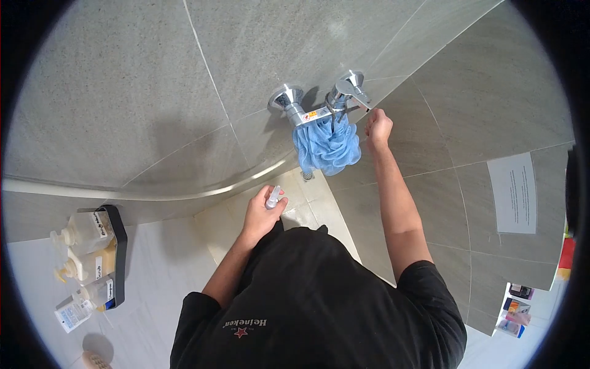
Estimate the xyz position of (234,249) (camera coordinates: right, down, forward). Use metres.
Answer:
(-0.130, 0.127, 0.402)

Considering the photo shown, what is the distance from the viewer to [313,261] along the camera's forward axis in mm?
346

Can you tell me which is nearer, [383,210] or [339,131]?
[339,131]

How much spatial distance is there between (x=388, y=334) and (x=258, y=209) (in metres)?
0.350

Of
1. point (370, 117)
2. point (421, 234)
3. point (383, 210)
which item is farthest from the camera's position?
point (370, 117)

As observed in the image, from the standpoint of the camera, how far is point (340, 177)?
4.541 ft

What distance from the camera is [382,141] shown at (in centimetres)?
43.7

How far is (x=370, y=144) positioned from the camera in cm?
47.1

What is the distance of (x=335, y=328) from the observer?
183 millimetres

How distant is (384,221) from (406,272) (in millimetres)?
148

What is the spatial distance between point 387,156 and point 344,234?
1.143 metres

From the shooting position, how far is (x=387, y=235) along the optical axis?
0.381 metres

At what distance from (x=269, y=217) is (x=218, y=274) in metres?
0.181

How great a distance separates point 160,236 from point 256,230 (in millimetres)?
720

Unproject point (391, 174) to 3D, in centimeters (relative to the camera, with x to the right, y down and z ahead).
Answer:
(23.7, -4.5, 40.7)

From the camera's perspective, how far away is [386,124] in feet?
1.413

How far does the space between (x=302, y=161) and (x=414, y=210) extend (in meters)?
0.273

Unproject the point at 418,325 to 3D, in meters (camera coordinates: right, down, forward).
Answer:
(0.164, 0.172, 0.157)

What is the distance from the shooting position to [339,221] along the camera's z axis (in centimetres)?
146.1

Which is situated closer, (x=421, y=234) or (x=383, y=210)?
(x=421, y=234)

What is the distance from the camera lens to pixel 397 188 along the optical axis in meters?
0.385

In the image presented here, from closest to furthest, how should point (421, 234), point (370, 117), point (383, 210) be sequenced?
1. point (421, 234)
2. point (383, 210)
3. point (370, 117)
